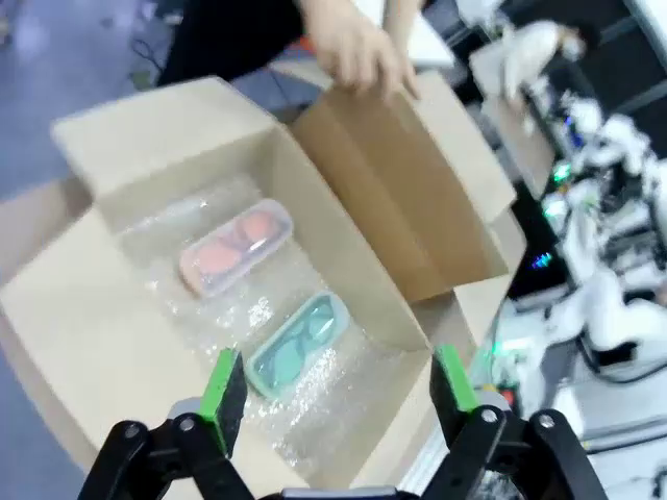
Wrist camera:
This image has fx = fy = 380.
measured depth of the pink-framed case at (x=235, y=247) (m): 0.443
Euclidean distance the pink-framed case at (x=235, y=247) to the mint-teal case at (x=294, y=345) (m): 0.136
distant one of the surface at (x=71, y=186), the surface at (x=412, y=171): surface at (x=412, y=171)
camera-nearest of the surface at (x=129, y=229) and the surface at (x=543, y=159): surface at (x=129, y=229)
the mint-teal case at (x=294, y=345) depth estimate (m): 0.433
